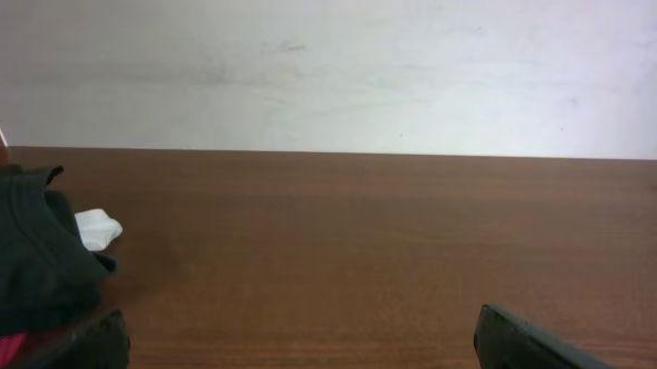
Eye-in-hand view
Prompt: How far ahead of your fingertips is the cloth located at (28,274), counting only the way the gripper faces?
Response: About 130 mm

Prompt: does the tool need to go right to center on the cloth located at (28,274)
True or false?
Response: False

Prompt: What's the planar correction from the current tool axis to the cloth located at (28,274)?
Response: Left by 195 mm, then down by 86 mm

